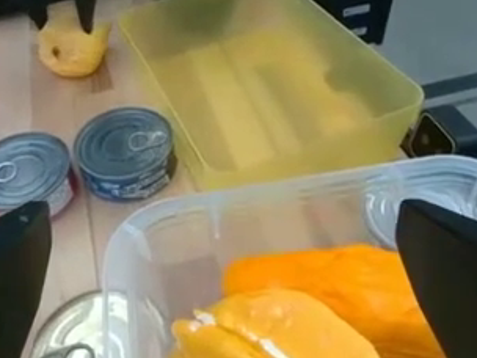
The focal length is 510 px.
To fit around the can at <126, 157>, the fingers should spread 80 mm.
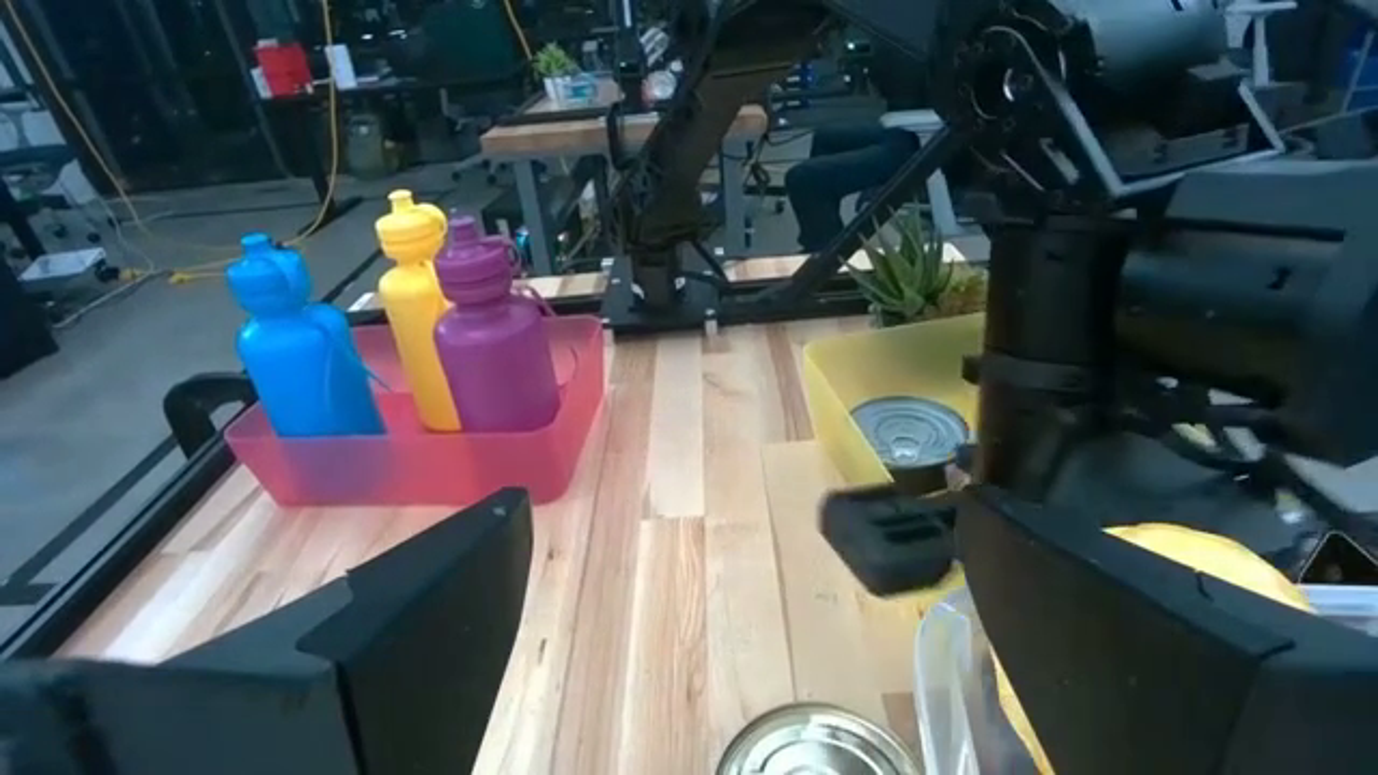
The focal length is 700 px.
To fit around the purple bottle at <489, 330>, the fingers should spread 69 mm.
